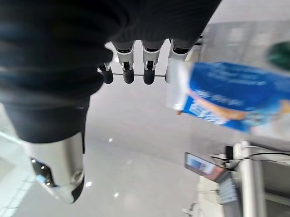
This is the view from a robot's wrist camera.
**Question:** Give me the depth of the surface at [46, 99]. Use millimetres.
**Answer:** 62 millimetres

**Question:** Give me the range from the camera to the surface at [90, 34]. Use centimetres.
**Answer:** 5.7 centimetres

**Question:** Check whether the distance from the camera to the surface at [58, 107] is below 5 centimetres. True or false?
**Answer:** False

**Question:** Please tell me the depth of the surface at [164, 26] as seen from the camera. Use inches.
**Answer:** 2.8 inches

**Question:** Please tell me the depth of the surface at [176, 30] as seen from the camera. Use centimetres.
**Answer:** 7.1 centimetres

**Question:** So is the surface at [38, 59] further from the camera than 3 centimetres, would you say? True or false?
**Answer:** True

